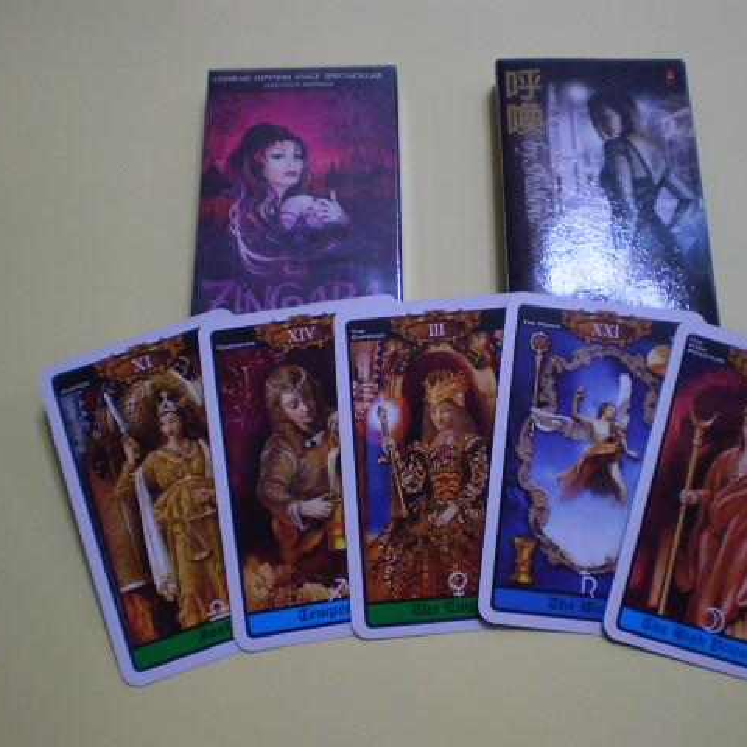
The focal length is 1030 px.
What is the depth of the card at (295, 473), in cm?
36.9
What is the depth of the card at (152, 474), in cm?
36.6
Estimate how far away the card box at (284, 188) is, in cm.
40.4
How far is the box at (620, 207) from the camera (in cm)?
40.9
